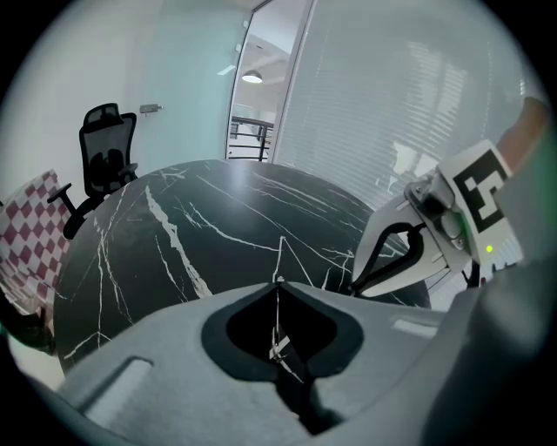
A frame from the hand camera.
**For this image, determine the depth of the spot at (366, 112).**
about 40.0 centimeters

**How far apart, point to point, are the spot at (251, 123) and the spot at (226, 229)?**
about 210.0 centimeters

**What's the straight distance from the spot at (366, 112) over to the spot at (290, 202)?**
about 54.0 centimeters

